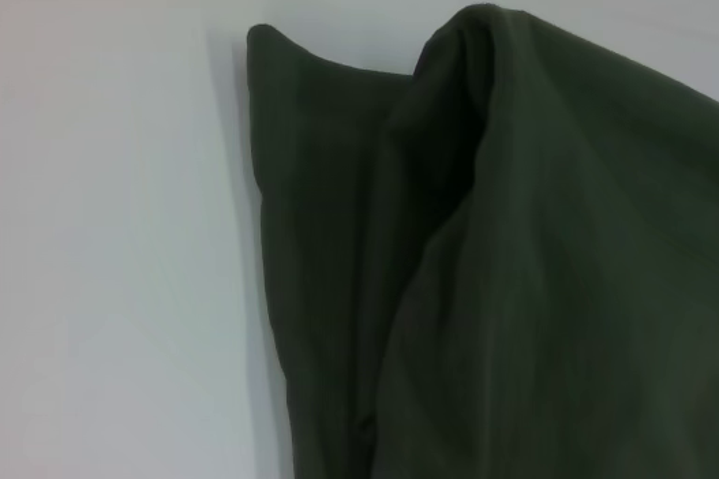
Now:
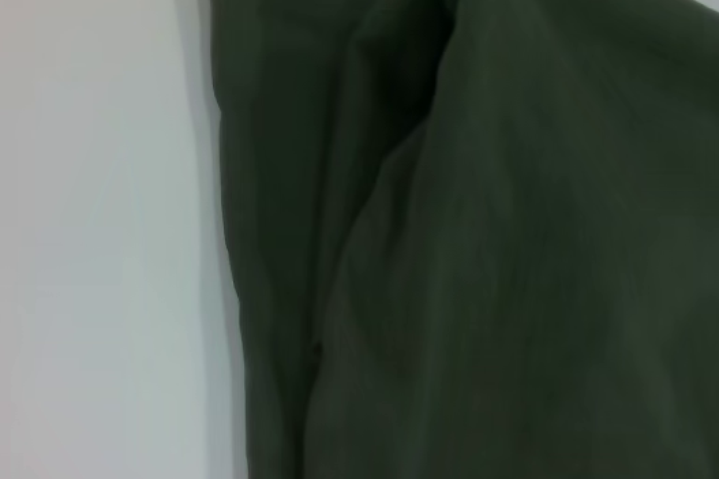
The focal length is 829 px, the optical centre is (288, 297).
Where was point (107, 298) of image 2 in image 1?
[154, 358]
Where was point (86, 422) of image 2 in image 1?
[131, 478]
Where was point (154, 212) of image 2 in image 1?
[200, 278]
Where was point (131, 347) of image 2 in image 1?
[175, 406]
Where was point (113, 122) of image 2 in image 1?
[164, 192]
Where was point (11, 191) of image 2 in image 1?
[68, 253]
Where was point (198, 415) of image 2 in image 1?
[237, 476]
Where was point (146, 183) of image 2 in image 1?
[193, 250]
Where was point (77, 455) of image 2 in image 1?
out of view
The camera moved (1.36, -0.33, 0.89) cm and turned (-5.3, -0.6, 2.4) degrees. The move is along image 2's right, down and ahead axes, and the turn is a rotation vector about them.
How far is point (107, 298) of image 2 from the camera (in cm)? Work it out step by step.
Match in image 1: (154, 358)
Lens distortion: small
Without the rotation = (154, 358) rotated by (5.3, 0.6, -2.4) degrees = (164, 287)
Parallax in x = 164 - 107 = 57 px
Pixels from centre = 164 - 288 = -124 px
Depth = (focal length * move right - pixels from centre * move ahead) / parallax = (829 * 1.36 - (-124) * 0.89) / 57 = (1127.44 - (-110.36)) / 57 = 1237.8 / 57 = 21.7 cm
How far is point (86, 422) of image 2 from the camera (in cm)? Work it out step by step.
Match in image 1: (131, 478)
Lens distortion: small
Without the rotation = (131, 478) rotated by (5.3, 0.6, -2.4) degrees = (148, 405)
Parallax in x = 148 - 86 = 62 px
Pixels from centre = 148 - 288 = -140 px
Depth = (focal length * move right - pixels from centre * move ahead) / parallax = (829 * 1.36 - (-140) * 0.89) / 62 = (1127.44 - (-124.6)) / 62 = 1252.04 / 62 = 20.2 cm
